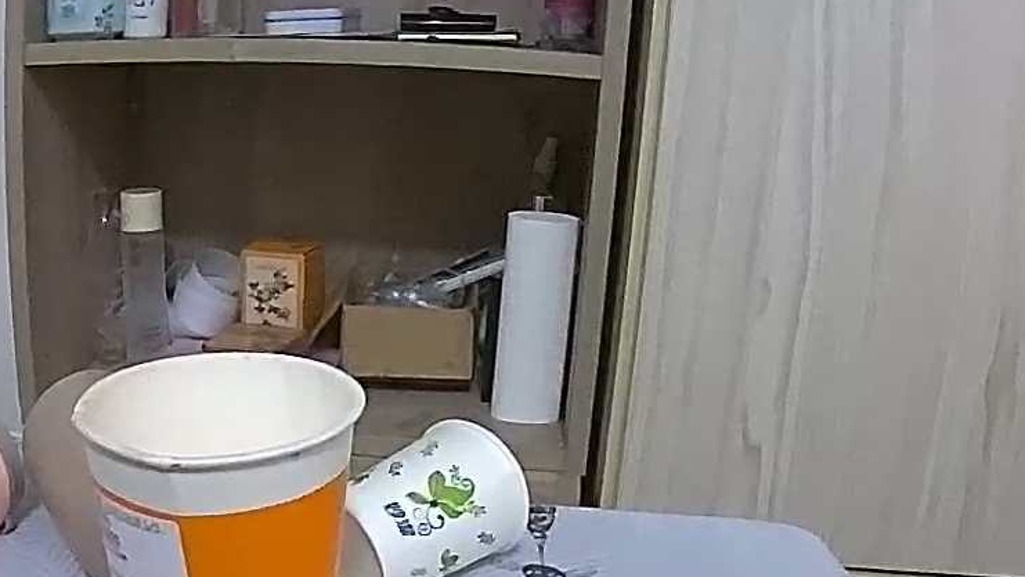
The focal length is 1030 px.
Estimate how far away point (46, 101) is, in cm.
74.7
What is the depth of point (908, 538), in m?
0.75
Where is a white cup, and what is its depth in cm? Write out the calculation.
Location: (444, 504)
Endpoints: (393, 454), (450, 573)
Size in pixels = sqrt((450 - 393)^2 + (573 - 454)^2) = 132 px
Physical size ≈ 5.5 cm
Distance = focal length * physical size / size in pixels = 1030 * 5.5 / 132 = 42.9 cm
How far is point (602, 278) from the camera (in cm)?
75.8
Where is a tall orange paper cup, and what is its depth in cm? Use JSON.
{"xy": [267, 484], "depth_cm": 25.9}
